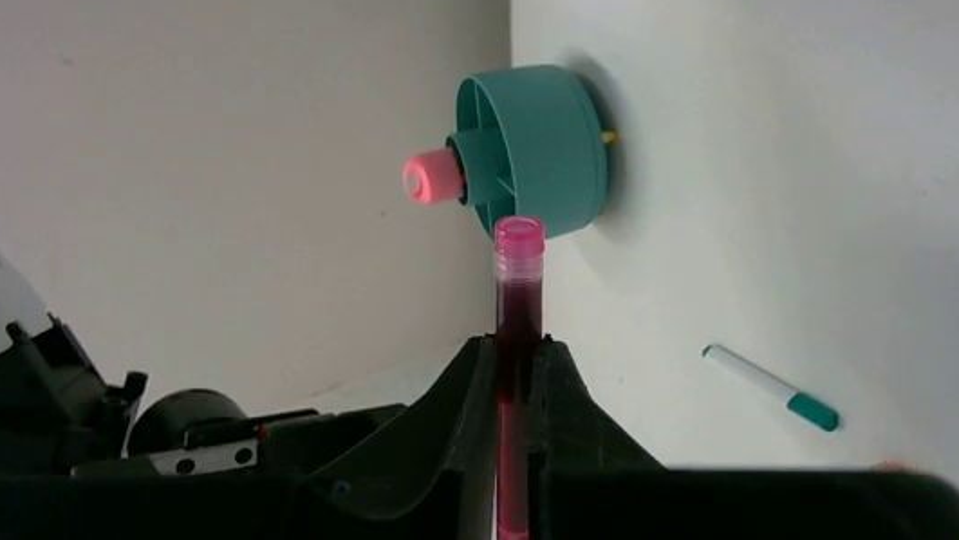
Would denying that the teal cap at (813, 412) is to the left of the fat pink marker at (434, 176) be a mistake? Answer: no
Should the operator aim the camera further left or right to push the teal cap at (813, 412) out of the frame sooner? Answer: left
